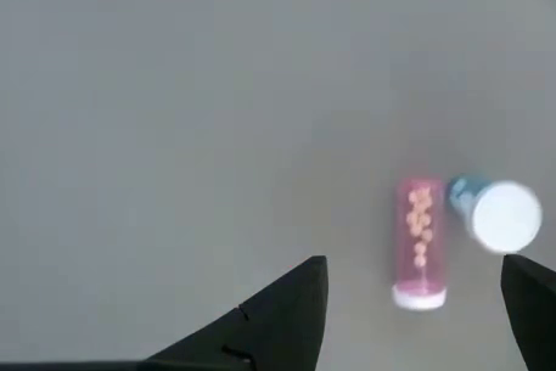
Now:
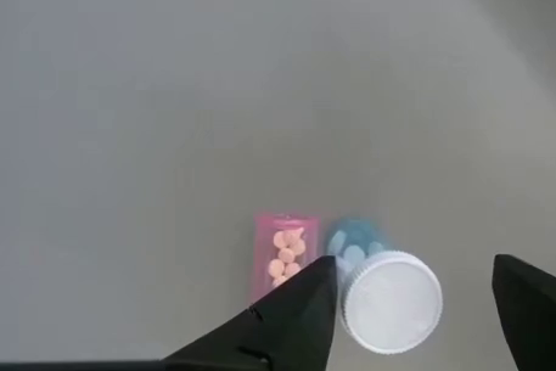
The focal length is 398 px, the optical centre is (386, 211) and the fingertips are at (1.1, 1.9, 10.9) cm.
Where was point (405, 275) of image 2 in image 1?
[513, 193]
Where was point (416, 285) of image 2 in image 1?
[521, 200]
